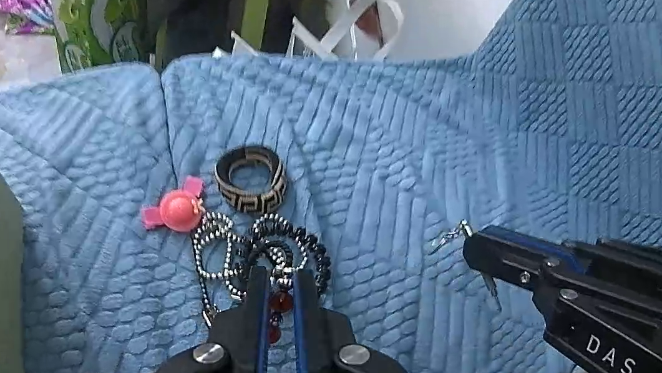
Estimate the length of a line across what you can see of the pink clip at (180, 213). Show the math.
Physical span ≈ 2.7 cm
Edges: (165, 193), (192, 230)
Span in pixels = √((192 − 165)² + (230 − 193)²) = 46 px
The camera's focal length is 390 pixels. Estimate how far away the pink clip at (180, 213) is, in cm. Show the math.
Depth = focal length × physical span ÷ span in pixels = 390 × 2.7 ÷ 46 = 22.9 cm
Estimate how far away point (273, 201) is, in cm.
24.0
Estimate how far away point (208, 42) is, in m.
0.798
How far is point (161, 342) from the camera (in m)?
0.181
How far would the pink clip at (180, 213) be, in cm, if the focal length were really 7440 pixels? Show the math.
Depth = focal length × physical span ÷ span in pixels = 7440 × 2.7 ÷ 46 = 436.7 cm
